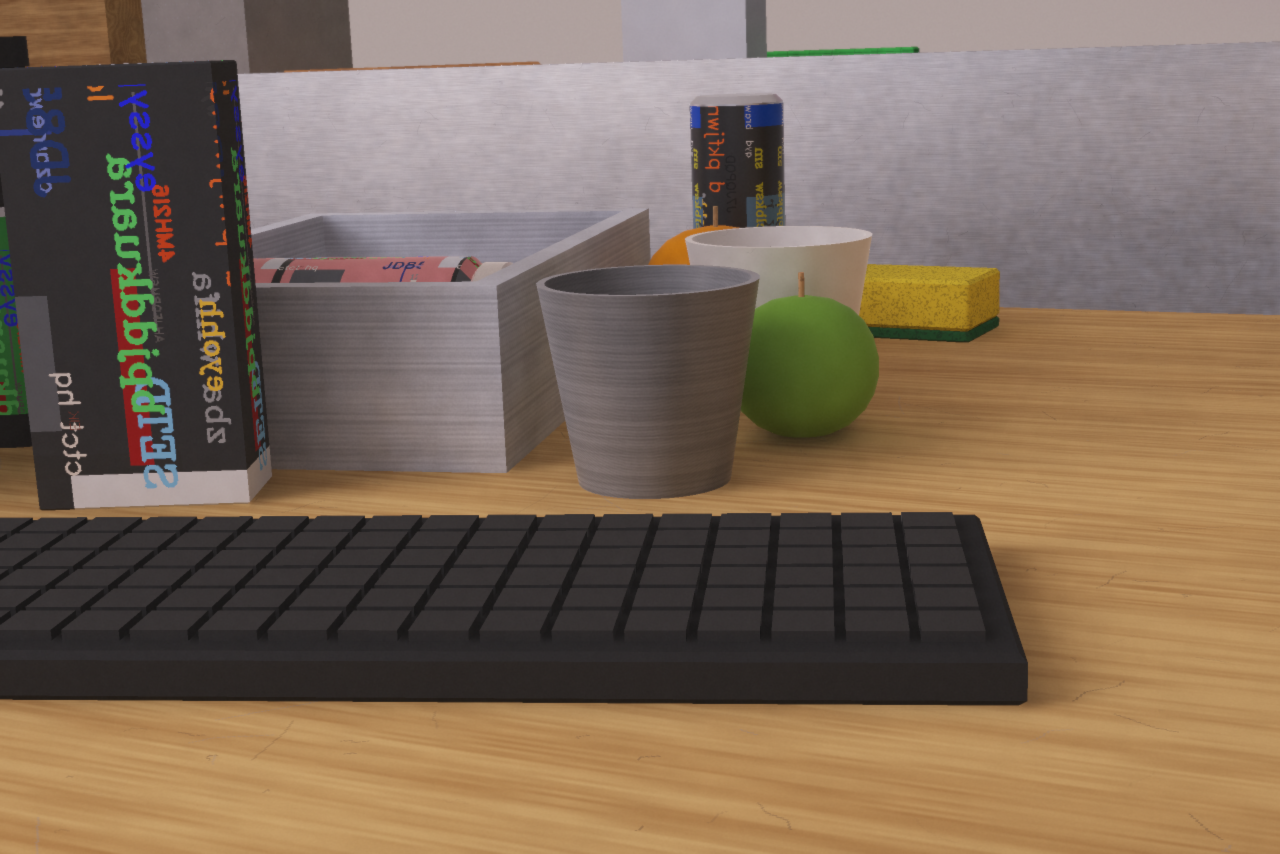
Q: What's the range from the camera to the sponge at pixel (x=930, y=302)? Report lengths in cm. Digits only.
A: 92.6
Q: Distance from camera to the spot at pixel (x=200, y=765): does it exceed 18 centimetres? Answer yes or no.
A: yes
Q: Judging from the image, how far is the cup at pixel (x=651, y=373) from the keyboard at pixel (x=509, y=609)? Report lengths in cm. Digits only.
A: 16.9
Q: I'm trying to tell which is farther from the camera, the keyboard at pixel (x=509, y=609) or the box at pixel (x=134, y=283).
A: box
